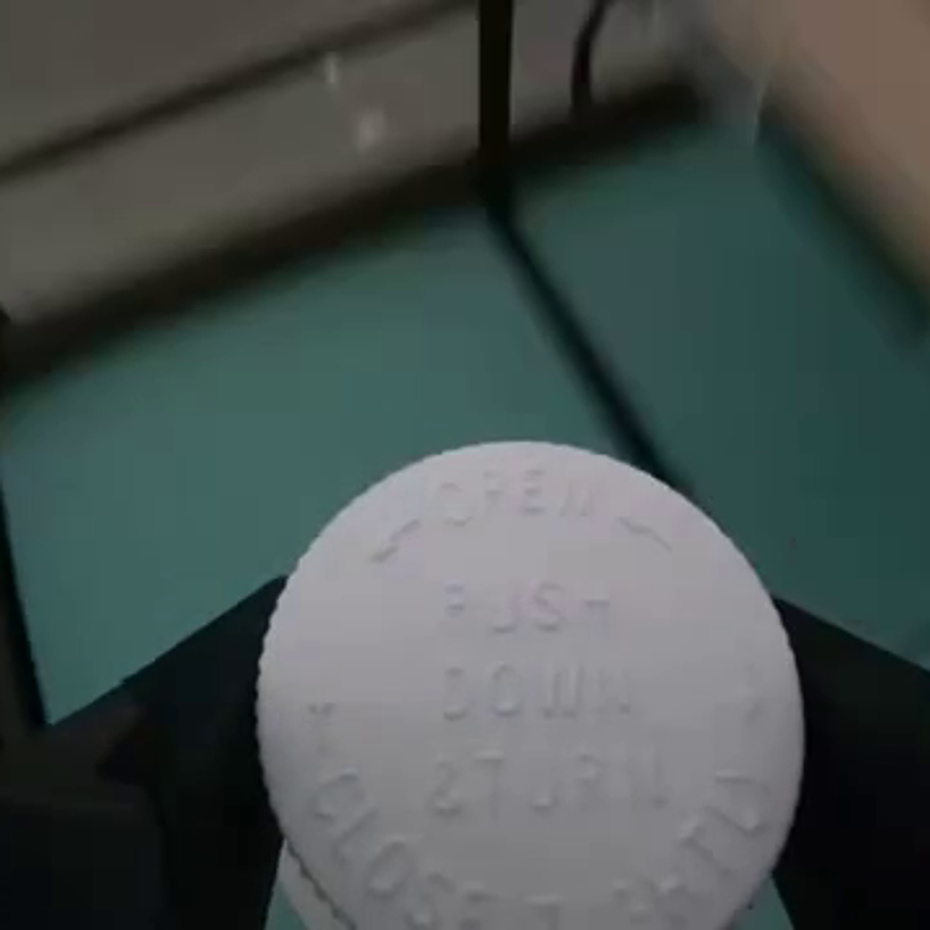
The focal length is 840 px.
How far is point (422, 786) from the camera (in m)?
0.068
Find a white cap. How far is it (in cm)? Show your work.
Location: (530, 706)
Endpoints: (259, 685), (796, 685)
Span in pixels = 796 - 259 = 537 px
Physical span: about 4.7 cm
Distance from the camera = focal length * physical span / span in pixels = 840 * 4.7 / 537 = 7.4 cm
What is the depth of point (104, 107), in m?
1.550
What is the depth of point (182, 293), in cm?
31.1
